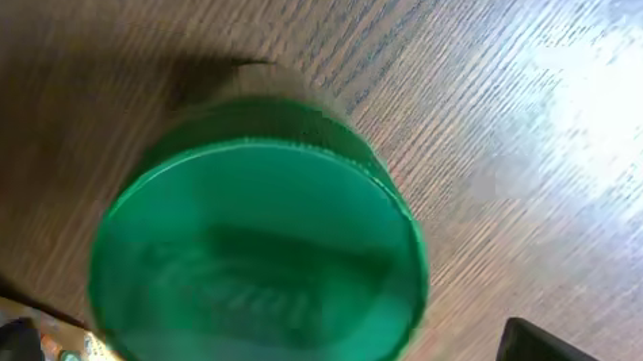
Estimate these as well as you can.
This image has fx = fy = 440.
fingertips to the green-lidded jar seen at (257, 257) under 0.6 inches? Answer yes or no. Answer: no
